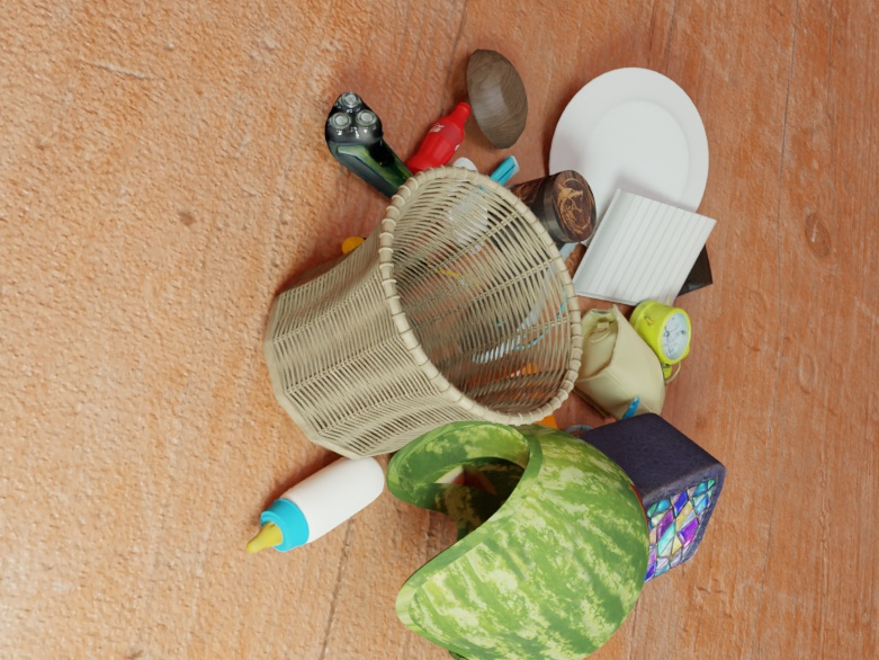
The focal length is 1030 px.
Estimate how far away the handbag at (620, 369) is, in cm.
127.9
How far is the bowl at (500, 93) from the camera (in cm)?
117.9
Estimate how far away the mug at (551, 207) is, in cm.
117.5
